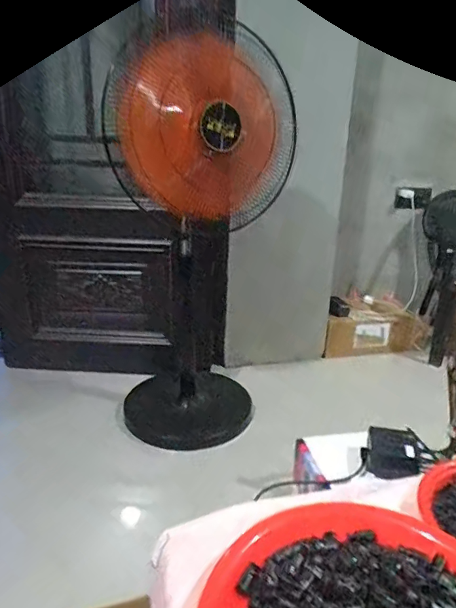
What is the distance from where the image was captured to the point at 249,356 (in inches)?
66.08

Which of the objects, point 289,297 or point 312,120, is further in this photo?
point 289,297

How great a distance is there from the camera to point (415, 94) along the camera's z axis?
163.0cm

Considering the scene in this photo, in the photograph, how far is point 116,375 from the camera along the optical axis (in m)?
1.62

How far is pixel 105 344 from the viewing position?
161.2 cm

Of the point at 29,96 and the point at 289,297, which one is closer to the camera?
the point at 29,96

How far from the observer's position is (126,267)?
1.48 m

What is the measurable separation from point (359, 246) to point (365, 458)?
1.21m

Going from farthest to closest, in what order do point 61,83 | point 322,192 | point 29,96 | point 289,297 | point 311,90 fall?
point 289,297, point 322,192, point 311,90, point 61,83, point 29,96

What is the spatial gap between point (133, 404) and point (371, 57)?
136.7 cm

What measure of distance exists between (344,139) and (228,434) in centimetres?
97.0

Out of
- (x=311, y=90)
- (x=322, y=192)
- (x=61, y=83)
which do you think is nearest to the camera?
(x=61, y=83)

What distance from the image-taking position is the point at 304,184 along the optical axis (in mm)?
1444

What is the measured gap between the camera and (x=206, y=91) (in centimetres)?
102.4

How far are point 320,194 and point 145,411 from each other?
2.840 ft

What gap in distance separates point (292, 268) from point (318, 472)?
3.008 ft

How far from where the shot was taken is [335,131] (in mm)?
1425

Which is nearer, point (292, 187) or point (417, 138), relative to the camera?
point (292, 187)

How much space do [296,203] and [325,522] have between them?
3.759 ft

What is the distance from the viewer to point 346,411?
1786 millimetres

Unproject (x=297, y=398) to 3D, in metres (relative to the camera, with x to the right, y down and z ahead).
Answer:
(0.264, 0.358, 1.776)

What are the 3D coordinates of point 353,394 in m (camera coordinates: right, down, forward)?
(0.477, 0.342, 1.782)

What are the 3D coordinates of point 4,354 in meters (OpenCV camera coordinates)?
(-0.756, 0.169, 1.585)
